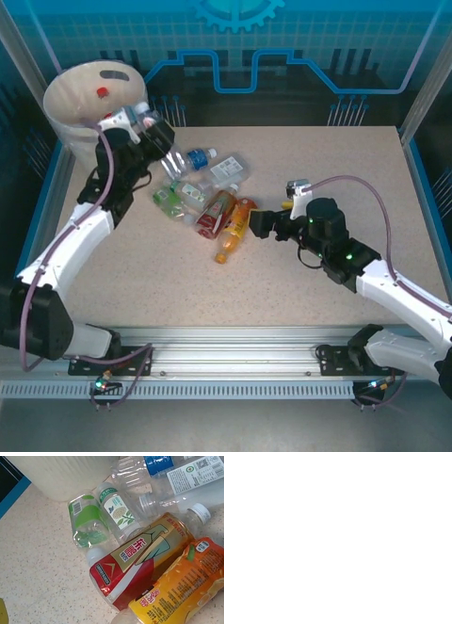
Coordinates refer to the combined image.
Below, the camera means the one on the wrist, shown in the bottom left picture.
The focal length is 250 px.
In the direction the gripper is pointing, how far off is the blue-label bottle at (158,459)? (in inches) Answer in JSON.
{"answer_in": 15}

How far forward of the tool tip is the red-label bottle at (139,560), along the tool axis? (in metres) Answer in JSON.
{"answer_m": 0.19}

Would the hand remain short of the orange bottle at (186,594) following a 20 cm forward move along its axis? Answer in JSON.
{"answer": false}

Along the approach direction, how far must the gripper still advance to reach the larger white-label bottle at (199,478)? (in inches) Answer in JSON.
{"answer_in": 12}

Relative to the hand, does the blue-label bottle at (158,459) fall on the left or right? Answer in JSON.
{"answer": "right"}

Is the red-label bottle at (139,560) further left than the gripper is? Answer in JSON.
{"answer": false}

